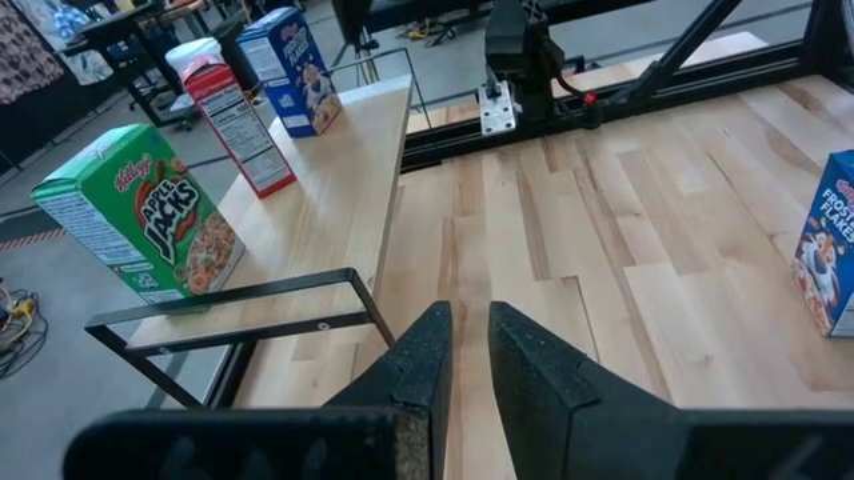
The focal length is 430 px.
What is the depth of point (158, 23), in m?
3.509
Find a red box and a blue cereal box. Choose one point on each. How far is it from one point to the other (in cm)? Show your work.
Red box: at (211, 86), depth ≈ 36.0 cm
Blue cereal box: at (276, 42), depth ≈ 43.1 cm
Difference in the image plane ≈ 7.6 cm
Depth difference = 43.1 − 36.0 = 7.1 cm
Distance = √(difference in the image plane² + depth difference²) = √(7.6² + 7.1²) = 10.4 cm
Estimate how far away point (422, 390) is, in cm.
6.3
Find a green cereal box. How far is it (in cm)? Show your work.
Location: (123, 198)
Opposite edges: (99, 259), (196, 184)
Apparent size = √((196 − 99)² + (259 − 184)²) = 123 px
Actual size ≈ 8.0 cm
Depth = focal length × actual size / apparent size = 430 × 8.0 / 123 = 28.0 cm
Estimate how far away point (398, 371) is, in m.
0.068
